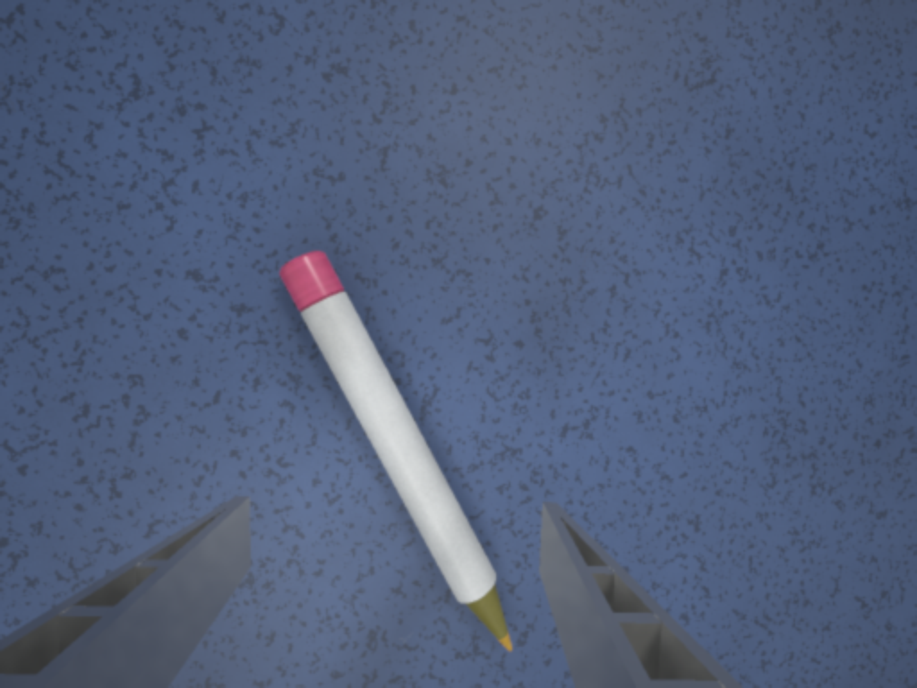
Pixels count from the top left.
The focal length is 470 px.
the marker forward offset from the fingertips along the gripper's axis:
1.6 in.
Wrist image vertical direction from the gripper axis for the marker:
Up.
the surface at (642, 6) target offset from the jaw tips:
Right by 3.2 in; up by 6.2 in; forward by 3.2 in.
